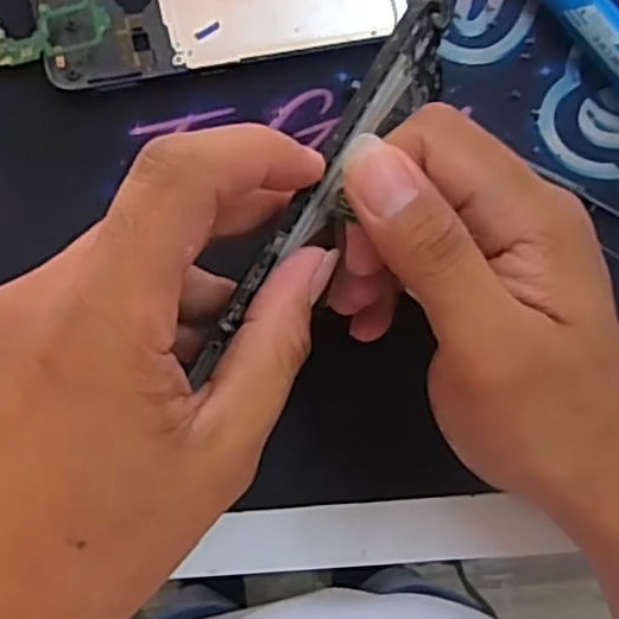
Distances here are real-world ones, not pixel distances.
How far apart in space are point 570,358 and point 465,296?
3.4 centimetres

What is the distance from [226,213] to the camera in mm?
224

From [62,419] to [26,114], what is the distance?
16.4 centimetres

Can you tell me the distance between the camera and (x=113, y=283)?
0.177 meters

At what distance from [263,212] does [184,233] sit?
5.3cm

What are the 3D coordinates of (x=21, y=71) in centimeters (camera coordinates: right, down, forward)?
(-10.6, -8.7, 29.9)

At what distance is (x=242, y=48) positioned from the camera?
30.7 cm

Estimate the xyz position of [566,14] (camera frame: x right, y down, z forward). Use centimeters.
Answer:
(10.1, -11.5, 30.7)

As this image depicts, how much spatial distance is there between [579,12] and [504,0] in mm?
32

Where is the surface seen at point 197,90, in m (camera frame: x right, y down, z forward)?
(-0.042, -0.083, 0.306)

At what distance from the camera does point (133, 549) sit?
189mm

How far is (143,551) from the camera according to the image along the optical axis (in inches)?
7.48

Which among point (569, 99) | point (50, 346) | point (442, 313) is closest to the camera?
point (50, 346)

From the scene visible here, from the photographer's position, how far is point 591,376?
208mm

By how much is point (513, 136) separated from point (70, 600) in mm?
235

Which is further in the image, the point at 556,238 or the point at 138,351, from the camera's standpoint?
the point at 556,238

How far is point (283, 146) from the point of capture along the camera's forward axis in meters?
0.205

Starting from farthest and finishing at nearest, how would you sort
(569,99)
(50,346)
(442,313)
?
(569,99), (442,313), (50,346)

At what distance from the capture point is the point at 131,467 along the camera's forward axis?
183 mm

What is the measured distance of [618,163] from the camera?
0.313 m

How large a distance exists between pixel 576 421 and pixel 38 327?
5.51 inches

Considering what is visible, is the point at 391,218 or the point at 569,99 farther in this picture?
the point at 569,99

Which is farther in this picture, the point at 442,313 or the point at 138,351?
the point at 442,313
